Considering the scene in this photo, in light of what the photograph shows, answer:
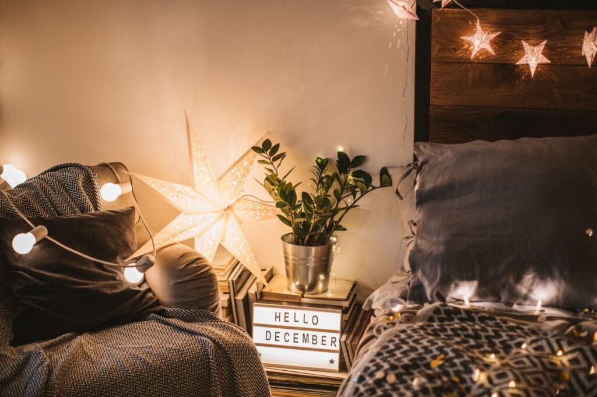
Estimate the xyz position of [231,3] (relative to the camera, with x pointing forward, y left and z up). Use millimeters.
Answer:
(2184, 272, 795)

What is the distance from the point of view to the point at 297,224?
2.07m

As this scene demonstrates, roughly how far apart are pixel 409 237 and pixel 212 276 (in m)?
0.71

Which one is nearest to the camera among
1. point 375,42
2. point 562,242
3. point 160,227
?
point 562,242

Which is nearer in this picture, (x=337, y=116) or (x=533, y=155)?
(x=533, y=155)

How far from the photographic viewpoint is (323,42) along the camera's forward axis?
2137 millimetres

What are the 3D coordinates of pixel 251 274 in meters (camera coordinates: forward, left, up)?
(2.30, 0.20, -0.33)

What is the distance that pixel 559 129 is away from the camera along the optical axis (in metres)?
1.99

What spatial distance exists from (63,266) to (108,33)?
113cm

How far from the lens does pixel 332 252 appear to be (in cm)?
209

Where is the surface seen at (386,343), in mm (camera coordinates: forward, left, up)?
(1358, -224, -367)

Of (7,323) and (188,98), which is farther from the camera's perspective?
(188,98)

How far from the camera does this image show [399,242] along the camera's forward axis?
225cm

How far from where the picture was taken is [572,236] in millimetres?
1504

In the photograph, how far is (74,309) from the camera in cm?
163

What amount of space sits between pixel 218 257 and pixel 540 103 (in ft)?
4.55

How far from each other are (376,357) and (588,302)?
0.64 m

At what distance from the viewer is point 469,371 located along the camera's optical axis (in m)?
1.22

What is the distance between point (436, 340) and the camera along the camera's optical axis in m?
1.34

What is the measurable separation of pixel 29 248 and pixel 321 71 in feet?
4.13

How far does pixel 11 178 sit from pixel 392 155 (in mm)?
1559

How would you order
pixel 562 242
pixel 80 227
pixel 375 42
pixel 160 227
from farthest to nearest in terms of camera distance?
pixel 160 227 > pixel 375 42 > pixel 80 227 > pixel 562 242

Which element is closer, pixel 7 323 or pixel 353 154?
pixel 7 323
